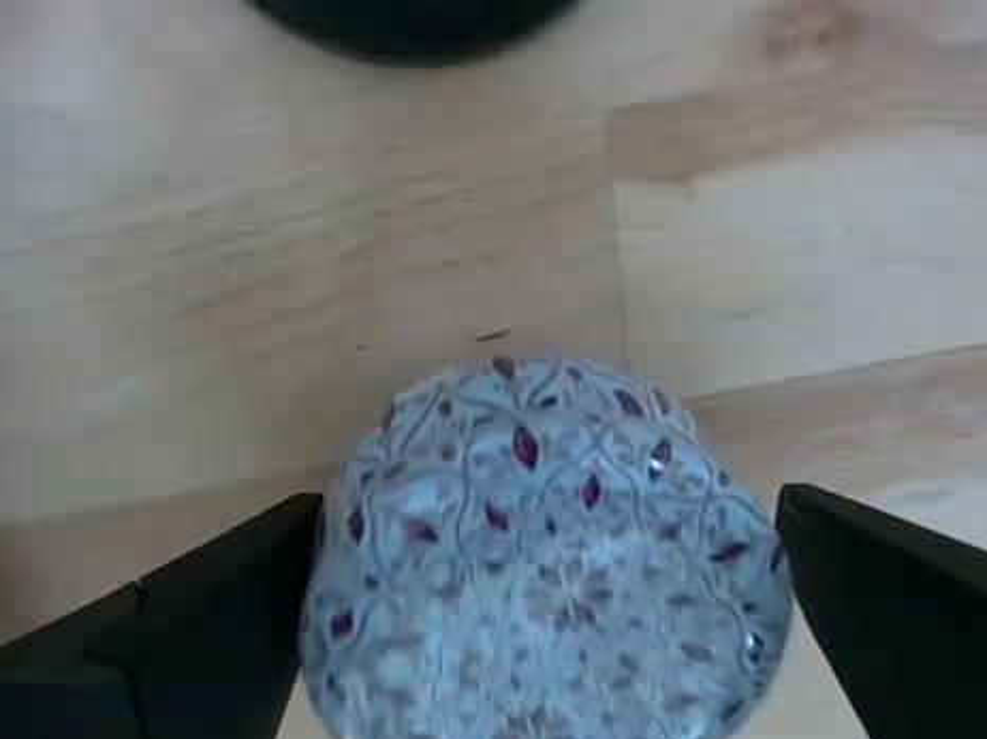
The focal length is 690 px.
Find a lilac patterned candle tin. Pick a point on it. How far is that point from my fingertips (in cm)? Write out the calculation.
Where the fingertips would meet: pixel (546, 512), depth ≈ 11.0 cm
Lilac patterned candle tin: pixel (545, 626), depth ≈ 8.4 cm
Forward = object depth − fingertip depth = 8.4 − 11.0 = -2.6 cm
Right of the fingertips ≈ -0.2 cm
Down from the fingertips ≈ 1.0 cm
Straight-line distance = √(forward² + right² + down²) = √((-2.6)² + (-0.2)² + 1.0²) = 2.8 cm
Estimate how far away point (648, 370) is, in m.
0.120
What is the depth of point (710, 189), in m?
0.108
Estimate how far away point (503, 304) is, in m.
0.114
